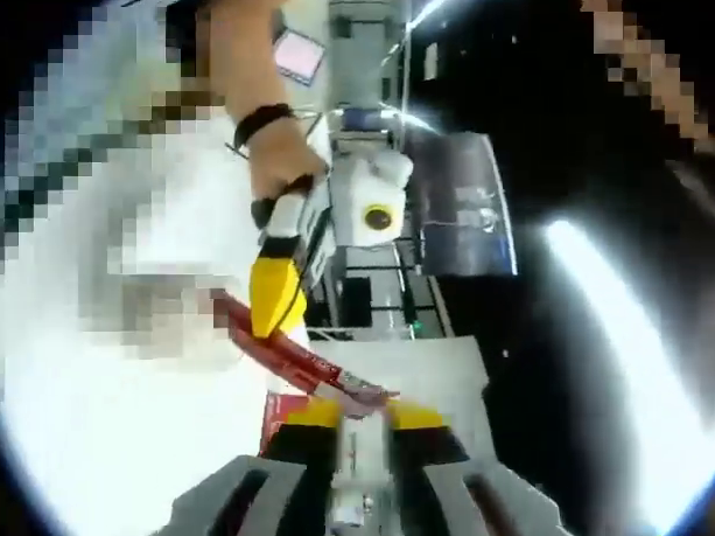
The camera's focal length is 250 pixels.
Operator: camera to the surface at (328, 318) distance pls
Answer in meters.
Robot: 2.80 m.
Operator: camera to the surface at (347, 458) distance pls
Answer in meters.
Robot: 2.02 m.
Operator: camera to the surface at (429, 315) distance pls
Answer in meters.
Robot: 3.97 m.
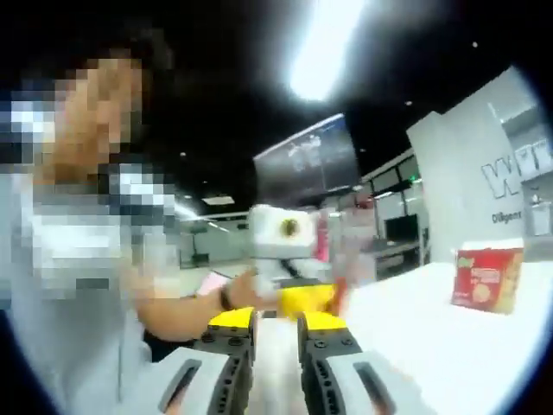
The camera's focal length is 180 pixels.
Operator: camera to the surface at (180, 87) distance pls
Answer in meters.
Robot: 1.35 m.
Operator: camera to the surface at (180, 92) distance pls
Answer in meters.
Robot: 1.42 m.
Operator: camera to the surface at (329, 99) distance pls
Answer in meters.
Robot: 1.82 m.
